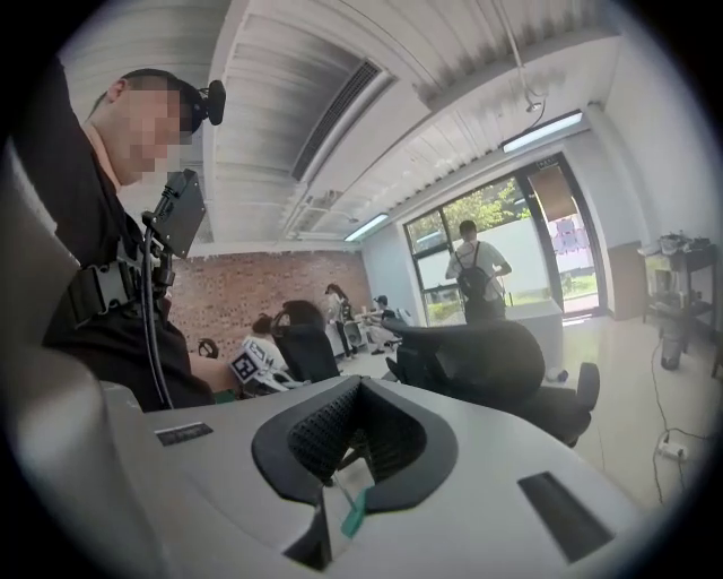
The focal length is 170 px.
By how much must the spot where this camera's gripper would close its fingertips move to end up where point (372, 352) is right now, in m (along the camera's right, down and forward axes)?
(0.584, 2.084, 5.249)

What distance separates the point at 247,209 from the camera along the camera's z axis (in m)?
3.637

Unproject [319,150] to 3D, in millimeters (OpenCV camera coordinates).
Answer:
(-521, -2006, 2099)

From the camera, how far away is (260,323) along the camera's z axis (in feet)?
7.410

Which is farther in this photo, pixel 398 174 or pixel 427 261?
pixel 427 261

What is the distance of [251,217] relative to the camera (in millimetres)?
4015

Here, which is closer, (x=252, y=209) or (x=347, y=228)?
(x=252, y=209)

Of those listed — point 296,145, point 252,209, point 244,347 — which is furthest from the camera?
point 252,209

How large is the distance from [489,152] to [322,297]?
6656mm

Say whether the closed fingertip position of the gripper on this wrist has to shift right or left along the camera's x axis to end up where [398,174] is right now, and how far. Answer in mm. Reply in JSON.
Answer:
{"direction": "right", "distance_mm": 1104}

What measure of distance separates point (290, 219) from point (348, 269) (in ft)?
10.536

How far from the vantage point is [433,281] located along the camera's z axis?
5511 mm

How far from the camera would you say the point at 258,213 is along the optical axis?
12.892 ft

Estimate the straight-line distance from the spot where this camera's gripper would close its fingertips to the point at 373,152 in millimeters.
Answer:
3194

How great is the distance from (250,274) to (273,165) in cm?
320.0

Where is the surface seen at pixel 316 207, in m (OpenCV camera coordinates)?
(-0.982, -2.073, 4.163)

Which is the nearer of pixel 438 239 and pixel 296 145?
pixel 296 145

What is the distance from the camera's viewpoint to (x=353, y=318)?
5.351 metres

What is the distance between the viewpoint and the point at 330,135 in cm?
186.6

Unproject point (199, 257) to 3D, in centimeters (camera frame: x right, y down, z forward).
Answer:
(-437.6, -83.9, 379.6)

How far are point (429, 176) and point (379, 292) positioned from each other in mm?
4566

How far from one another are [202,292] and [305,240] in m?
3.702

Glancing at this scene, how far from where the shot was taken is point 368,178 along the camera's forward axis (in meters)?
3.722

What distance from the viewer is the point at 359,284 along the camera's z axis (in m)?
7.127

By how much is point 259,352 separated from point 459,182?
18.122ft

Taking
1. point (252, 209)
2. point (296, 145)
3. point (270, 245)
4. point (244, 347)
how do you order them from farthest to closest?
point (270, 245) > point (252, 209) > point (296, 145) > point (244, 347)

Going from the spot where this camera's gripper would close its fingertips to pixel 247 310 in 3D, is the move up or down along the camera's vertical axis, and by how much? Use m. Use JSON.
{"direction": "down", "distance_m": 0.623}
